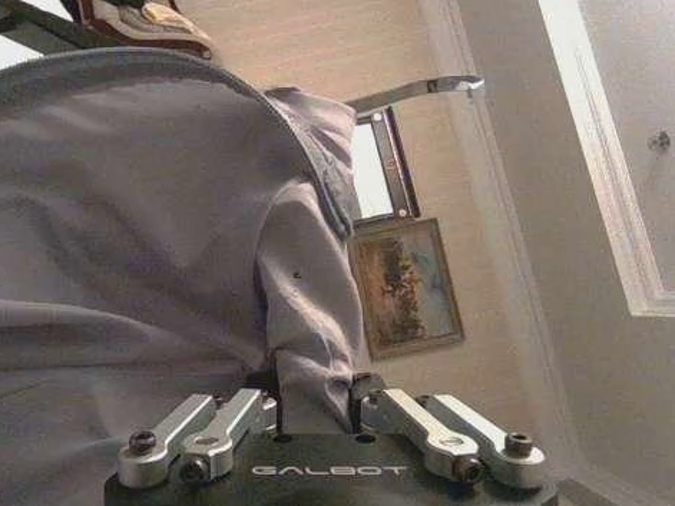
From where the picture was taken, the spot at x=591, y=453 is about 3.56 m away.
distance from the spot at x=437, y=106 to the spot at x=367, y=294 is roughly 1.37 m
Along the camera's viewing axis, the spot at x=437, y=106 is 3.86 m out.
